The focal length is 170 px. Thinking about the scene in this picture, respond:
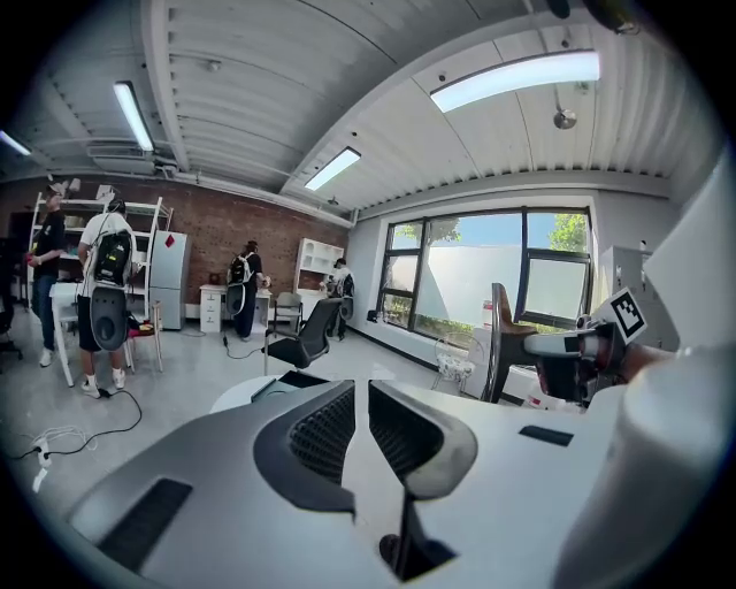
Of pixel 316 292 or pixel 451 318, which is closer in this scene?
pixel 451 318

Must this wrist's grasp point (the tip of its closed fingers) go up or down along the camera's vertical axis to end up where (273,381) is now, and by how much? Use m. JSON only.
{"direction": "down", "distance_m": 0.249}

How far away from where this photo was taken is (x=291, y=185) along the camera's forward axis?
9.327ft

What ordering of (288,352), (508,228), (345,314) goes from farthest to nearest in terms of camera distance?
(345,314) > (508,228) > (288,352)

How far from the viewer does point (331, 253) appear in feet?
12.28

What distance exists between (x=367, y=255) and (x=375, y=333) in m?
1.63

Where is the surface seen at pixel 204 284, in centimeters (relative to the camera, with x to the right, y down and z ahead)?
(-280.8, -17.4, 238.5)

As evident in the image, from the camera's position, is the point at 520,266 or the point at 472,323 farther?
the point at 472,323

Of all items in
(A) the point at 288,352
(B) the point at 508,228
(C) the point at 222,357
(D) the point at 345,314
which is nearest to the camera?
(A) the point at 288,352

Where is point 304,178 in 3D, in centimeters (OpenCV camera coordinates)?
(-104.9, -202.0, 259.3)

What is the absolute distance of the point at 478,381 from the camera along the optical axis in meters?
1.64

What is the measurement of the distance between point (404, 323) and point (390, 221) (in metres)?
2.12

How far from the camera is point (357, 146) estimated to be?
1.75 m

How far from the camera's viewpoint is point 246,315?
2.25 metres

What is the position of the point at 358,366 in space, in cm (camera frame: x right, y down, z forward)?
(-8.5, 96.6, 222.0)

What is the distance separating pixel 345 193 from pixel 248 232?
197.6cm

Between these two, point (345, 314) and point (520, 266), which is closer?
point (520, 266)

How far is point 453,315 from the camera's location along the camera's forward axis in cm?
253.1

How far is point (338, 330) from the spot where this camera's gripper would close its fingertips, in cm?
329.7

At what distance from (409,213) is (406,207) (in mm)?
123

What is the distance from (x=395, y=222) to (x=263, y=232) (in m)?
2.66

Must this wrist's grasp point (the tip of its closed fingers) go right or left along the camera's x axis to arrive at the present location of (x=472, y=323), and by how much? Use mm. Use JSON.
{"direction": "right", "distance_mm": 1587}

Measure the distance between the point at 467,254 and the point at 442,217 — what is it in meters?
0.82

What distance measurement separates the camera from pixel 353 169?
2.26 m

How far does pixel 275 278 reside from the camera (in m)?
3.24

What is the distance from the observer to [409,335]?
9.099ft

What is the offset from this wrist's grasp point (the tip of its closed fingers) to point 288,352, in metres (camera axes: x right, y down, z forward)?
(-0.650, 0.435, 1.234)
